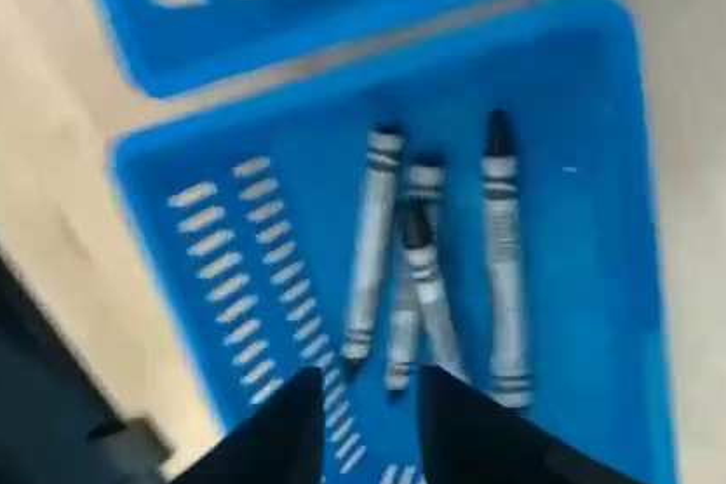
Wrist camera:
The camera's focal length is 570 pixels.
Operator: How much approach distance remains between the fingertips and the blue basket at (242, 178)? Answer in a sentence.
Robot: Only counting the approach direction, the blue basket at (242, 178) is forward of the fingertip plane by 7.0 cm.
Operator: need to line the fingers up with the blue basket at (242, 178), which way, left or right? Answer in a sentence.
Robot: Relative to the gripper, the blue basket at (242, 178) is on the left.
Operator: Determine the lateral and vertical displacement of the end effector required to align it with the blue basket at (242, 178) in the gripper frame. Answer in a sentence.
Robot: To center the blue basket at (242, 178) on the tool axis, the gripper moves 3.3 cm left and 2.8 cm up.
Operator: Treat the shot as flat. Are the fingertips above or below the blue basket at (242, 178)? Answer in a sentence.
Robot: The fingertips appear below the blue basket at (242, 178) in the shot.
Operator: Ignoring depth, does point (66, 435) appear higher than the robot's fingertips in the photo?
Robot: No.
